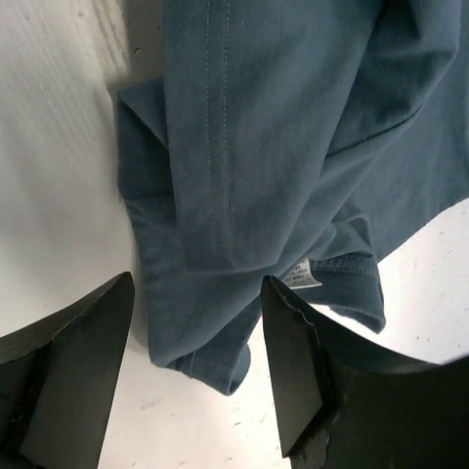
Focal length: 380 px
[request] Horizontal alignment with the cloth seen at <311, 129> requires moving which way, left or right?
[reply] Right.
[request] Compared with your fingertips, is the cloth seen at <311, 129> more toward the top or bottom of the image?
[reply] Top.
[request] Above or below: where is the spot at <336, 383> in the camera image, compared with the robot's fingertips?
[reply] Below.
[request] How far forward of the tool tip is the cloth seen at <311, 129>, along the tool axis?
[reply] Around 42 millimeters.
